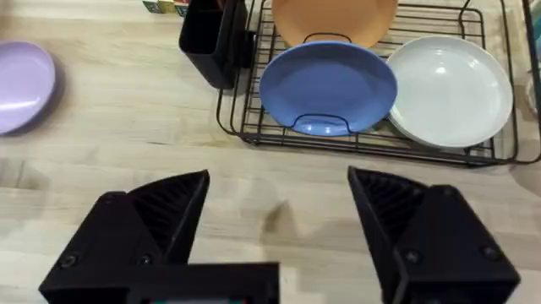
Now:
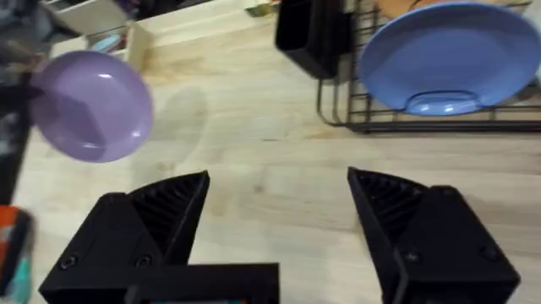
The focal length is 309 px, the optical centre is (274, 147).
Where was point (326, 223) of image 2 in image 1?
[212, 230]
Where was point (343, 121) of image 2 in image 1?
[238, 131]
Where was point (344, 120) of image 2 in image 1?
[238, 130]
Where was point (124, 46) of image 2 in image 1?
out of view
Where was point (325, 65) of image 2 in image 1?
[227, 75]
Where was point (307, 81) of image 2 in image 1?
[205, 88]
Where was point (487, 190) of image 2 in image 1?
[350, 201]
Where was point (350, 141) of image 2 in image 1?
[240, 151]
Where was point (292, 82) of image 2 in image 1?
[188, 87]
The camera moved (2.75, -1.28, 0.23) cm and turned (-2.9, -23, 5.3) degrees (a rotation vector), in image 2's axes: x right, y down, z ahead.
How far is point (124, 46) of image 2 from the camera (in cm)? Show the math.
In image 1: out of view, so can't triangulate
Depth by eye ≈ 75.2 cm
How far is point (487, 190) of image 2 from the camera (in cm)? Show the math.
In image 1: (350, 201)
Lens distortion: small
Without the rotation = (350, 201) rotated by (2.9, 23, -5.3) degrees = (509, 179)
Shift in x = 509 - 487 = 22 px
Pixels from centre = 509 - 274 = 235 px
Depth = (focal length * move right - pixels from centre * move ahead) / shift = (309 * 2.75 - 235 * 0.23) / 22 = (849.75 - 54.05) / 22 = 795.7 / 22 = 36.2 cm
